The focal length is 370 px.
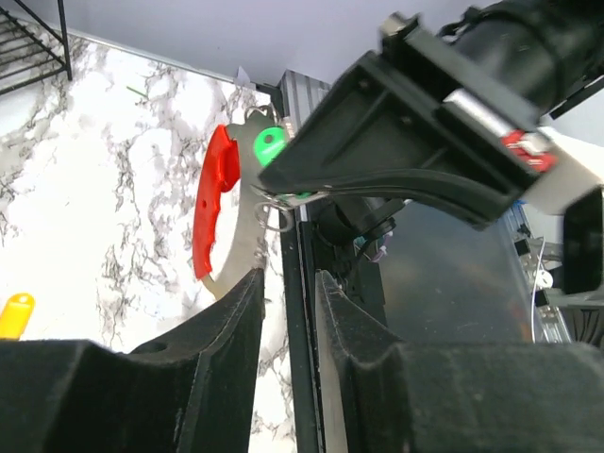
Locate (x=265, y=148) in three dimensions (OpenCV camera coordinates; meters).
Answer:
(-0.022, -0.046, 0.209)

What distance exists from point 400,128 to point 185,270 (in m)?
0.327

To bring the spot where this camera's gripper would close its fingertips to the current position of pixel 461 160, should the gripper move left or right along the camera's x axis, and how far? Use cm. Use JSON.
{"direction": "right", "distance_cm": 7.7}

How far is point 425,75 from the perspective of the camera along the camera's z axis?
173mm

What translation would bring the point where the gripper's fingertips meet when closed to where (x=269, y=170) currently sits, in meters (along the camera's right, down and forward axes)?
(-0.012, -0.051, 0.048)

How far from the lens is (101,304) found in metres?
0.377

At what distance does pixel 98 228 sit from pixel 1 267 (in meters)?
0.092

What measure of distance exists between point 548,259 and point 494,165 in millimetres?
785

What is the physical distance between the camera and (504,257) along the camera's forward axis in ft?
2.445

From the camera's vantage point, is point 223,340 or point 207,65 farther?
point 207,65

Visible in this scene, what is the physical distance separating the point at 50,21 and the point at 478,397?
678 mm

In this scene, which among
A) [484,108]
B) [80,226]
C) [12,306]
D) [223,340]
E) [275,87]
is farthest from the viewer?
[275,87]

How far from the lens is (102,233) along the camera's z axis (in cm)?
40.6

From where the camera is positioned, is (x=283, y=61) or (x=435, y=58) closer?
(x=435, y=58)

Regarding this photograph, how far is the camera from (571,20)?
6.40 inches

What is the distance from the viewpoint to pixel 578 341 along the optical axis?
0.940 meters

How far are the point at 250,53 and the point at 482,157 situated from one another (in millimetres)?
553

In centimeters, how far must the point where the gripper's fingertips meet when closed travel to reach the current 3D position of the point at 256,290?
2.9

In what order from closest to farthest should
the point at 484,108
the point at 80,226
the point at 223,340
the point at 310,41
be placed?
1. the point at 223,340
2. the point at 484,108
3. the point at 80,226
4. the point at 310,41

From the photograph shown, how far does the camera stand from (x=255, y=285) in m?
0.125

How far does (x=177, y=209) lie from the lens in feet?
1.509

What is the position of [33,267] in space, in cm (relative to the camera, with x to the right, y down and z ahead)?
(-26.9, 3.6, 36.3)

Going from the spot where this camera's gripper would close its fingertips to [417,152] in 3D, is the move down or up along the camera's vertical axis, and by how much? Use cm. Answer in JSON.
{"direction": "up", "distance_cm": 5.7}

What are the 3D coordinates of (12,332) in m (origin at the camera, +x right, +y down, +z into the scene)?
(-0.264, 0.092, 0.330)

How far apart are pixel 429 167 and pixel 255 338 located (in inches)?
4.40

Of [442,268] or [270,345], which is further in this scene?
[442,268]

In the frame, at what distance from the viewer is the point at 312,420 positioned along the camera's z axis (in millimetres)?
433
